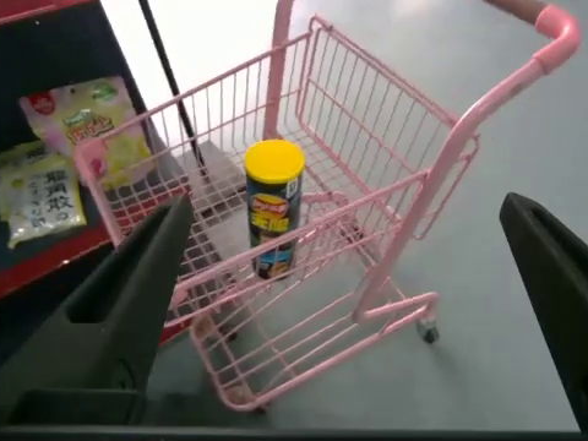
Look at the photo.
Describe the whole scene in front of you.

I see a small pink wire shopping cart standing on a pale grey floor, with a dark canister inside its basket. To the left, some colourful snack-like packets lie on a dark surface with a red edge. The dark jaws of my gripper show at both sides of the view.

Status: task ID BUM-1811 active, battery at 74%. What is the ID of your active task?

BUM-1811

How far from the yellow lid @ (275, 161) is the surface at (377, 368)?

80.8 centimeters

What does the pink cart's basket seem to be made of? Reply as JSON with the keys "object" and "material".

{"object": "pink cart basket", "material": "painted metal wire"}

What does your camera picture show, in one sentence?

It shows a pink toy-like shopping cart holding a single canister, with a few packets on a surface to the left and my gripper's jaws at the edges.

Of the surface at (469, 58) and the yellow lid @ (275, 161), which sits deeper in the scene?

the surface at (469, 58)

The surface at (66, 222) is how far from the surface at (199, 370)?

52.1 centimeters

